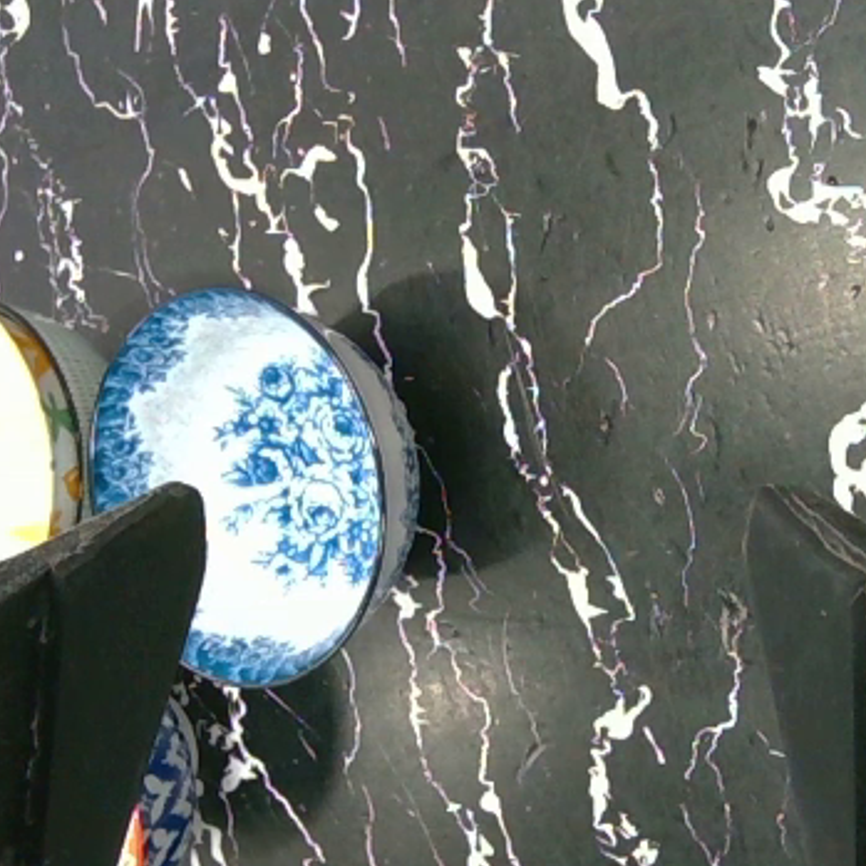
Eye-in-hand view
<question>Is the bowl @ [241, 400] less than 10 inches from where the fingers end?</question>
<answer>yes</answer>
